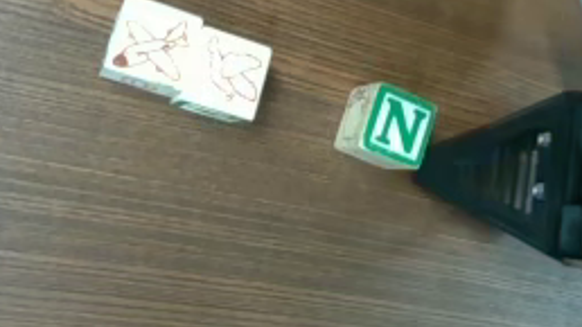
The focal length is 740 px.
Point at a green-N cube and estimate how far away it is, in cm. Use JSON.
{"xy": [389, 125], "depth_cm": 30.7}
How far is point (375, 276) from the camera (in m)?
0.330
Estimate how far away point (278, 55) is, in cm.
32.1
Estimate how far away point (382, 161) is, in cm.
31.6
